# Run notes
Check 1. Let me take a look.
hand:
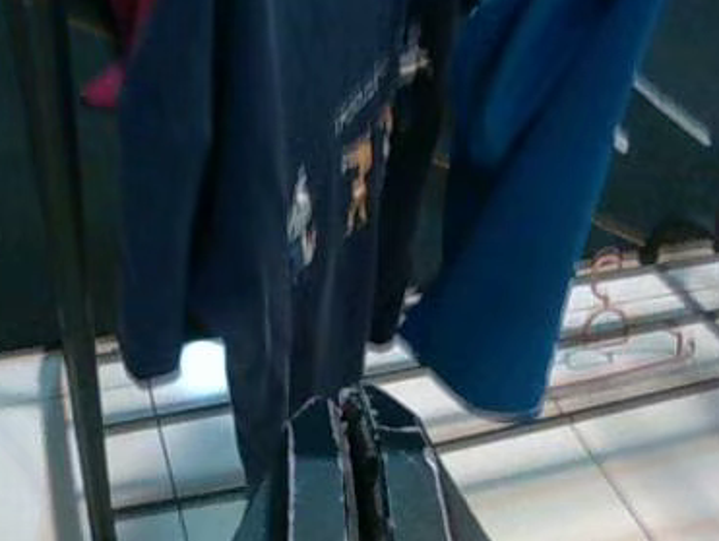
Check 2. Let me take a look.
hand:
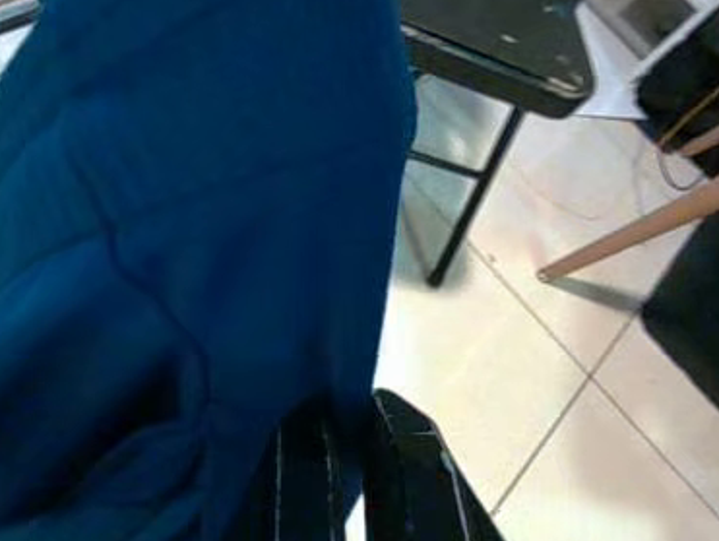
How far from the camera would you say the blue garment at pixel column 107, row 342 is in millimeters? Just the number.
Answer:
116
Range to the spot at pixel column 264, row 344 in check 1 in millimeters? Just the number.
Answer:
416
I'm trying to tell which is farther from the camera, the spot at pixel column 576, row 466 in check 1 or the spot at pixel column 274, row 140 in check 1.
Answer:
spot at pixel column 576, row 466 in check 1
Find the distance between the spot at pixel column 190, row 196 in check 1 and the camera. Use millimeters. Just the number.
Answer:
347
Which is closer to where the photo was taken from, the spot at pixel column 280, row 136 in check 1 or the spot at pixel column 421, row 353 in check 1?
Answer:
spot at pixel column 280, row 136 in check 1
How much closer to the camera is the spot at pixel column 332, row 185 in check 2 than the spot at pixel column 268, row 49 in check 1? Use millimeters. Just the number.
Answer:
224
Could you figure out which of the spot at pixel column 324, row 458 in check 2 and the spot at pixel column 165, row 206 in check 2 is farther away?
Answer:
spot at pixel column 165, row 206 in check 2
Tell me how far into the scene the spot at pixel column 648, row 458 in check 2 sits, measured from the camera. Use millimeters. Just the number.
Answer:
1272
